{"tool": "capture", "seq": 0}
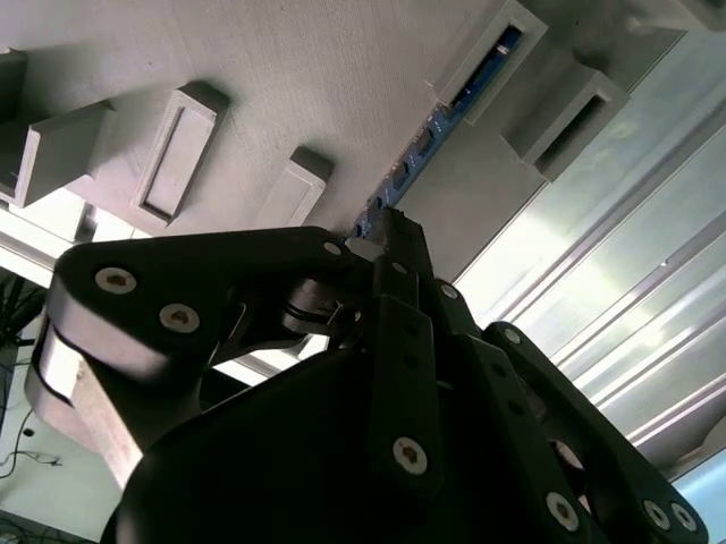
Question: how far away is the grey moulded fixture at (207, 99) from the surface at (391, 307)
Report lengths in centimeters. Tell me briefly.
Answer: Estimated: 11.6 centimetres.

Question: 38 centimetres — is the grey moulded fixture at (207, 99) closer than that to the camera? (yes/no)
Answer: Yes

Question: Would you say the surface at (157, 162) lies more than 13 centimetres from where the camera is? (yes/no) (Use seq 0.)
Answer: Yes

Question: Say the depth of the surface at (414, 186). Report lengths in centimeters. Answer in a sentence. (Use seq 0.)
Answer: The depth is 18.5 centimetres.

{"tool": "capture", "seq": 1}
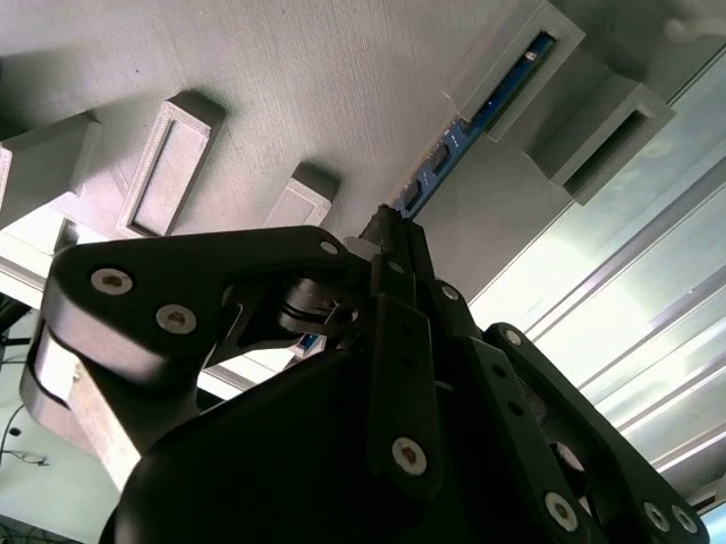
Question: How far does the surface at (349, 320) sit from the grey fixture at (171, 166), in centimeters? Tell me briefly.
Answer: About 9.4 centimetres, straight-line.

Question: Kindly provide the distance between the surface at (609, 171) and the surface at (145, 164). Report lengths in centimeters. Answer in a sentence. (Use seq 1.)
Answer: I'd say 15.3 centimetres.

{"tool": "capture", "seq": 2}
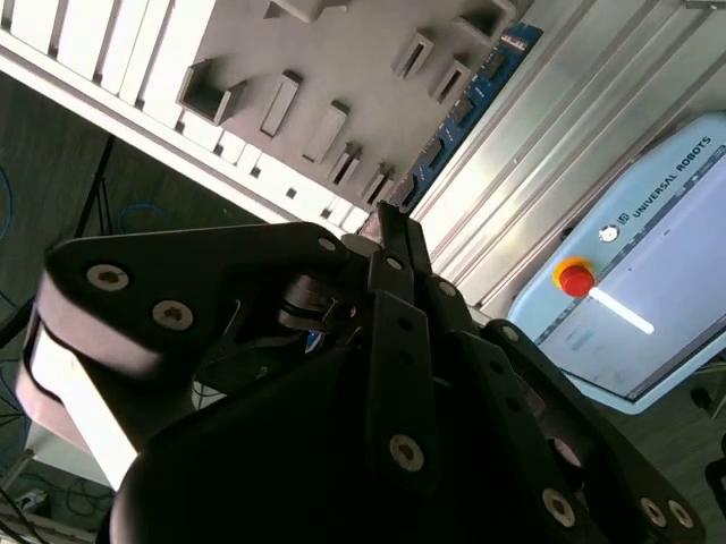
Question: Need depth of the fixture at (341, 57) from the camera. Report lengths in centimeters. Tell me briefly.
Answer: Maybe 37.0 centimetres.

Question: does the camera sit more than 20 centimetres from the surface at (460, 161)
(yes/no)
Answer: Yes

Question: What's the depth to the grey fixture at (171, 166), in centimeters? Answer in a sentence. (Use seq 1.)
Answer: It's 15.8 centimetres away.

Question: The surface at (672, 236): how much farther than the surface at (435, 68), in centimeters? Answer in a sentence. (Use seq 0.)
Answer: I'd say 3.4 centimetres.

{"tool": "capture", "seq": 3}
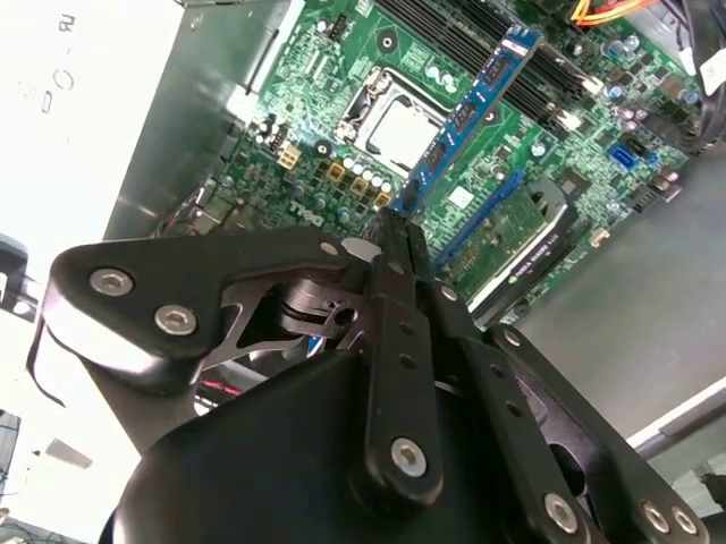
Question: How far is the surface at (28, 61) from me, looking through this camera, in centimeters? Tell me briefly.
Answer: 14.0 centimetres from the camera.

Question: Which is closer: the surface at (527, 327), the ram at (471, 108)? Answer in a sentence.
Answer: The ram at (471, 108) is closer to the camera.

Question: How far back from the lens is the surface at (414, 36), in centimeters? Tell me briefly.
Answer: 25.4 centimetres.

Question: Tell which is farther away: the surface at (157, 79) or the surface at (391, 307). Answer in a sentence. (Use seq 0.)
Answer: It would be the surface at (157, 79).

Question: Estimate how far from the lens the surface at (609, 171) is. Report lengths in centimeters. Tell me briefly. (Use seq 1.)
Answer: Approximately 13.6 centimetres.

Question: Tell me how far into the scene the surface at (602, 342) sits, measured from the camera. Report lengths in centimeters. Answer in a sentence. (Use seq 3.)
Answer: It's about 26.4 centimetres away.

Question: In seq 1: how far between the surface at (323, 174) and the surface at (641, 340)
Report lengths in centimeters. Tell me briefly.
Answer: Around 16.2 centimetres, point to point.

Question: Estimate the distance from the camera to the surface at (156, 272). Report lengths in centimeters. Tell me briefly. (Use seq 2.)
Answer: About 8.0 centimetres.

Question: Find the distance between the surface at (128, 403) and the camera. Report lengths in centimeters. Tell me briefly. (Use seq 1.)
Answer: Close to 7.0 centimetres.

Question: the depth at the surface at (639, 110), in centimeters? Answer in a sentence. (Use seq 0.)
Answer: I'd say 16.9 centimetres.

